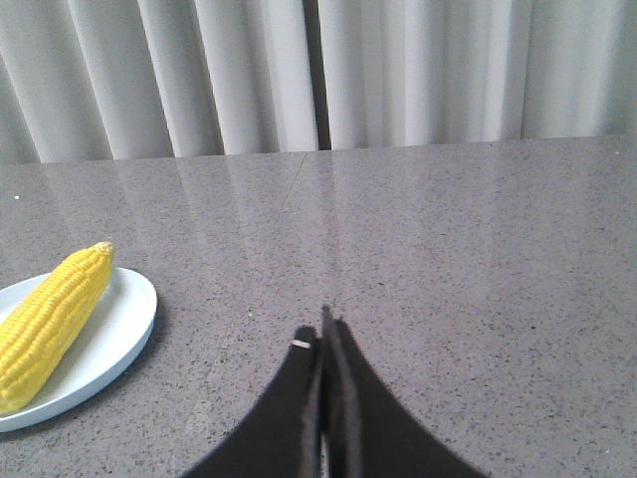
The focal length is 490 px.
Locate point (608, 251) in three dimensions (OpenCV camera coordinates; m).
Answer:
(0.265, 0.022, 0.448)

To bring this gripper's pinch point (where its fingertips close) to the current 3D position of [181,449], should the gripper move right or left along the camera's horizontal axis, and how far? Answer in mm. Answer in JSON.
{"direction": "left", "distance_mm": 86}

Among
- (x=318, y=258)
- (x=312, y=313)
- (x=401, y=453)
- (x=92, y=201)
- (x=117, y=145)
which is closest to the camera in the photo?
(x=401, y=453)

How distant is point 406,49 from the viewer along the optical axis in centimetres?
69.4

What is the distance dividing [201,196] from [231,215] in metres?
0.085

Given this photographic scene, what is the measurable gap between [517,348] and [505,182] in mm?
295

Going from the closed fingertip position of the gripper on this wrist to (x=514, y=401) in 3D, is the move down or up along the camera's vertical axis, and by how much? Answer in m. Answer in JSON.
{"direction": "down", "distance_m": 0.078}

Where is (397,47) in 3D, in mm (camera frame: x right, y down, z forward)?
(117, -256, 700)

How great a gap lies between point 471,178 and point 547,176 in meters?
0.089

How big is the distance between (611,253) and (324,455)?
1.416ft

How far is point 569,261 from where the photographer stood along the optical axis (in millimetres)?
440

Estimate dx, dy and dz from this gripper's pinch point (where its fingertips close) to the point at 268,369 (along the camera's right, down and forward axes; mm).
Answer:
(-37, 72, 242)

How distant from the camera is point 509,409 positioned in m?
0.308

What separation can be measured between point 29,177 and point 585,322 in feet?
2.618

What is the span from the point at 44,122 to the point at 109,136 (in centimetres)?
11.5

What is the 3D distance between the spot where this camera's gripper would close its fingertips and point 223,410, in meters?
0.240

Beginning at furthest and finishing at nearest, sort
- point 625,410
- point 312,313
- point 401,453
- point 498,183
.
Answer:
point 498,183 → point 312,313 → point 625,410 → point 401,453

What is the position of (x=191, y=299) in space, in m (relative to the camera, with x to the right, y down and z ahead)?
(-0.113, 0.065, 0.447)

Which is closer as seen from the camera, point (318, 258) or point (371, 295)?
point (371, 295)

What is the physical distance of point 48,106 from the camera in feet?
2.648

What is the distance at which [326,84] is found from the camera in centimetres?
73.7

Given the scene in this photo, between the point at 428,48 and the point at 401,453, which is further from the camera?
the point at 428,48

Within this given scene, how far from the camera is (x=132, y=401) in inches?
13.59

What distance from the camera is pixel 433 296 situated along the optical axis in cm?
41.5

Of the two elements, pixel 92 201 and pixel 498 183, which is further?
pixel 92 201

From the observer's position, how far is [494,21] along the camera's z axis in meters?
0.660

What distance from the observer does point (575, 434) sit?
11.32 inches
